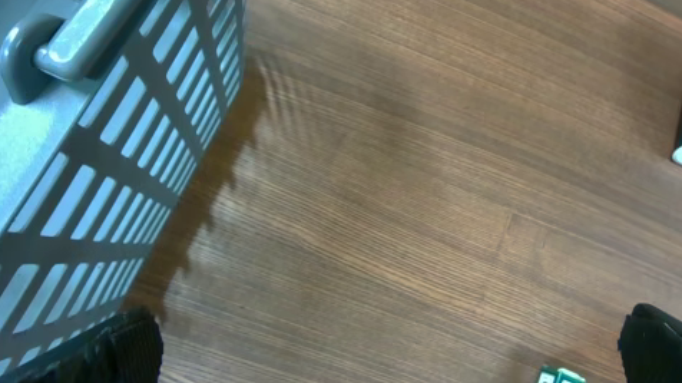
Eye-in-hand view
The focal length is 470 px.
<question>How does the arm need to move the fingertips, in the gripper frame, to reach the grey slatted basket near (105, 122)?
a) right by 3.7 inches / up by 0.7 inches / forward by 2.8 inches b) left by 3.7 inches / up by 0.7 inches / forward by 2.8 inches</question>
<answer>b) left by 3.7 inches / up by 0.7 inches / forward by 2.8 inches</answer>
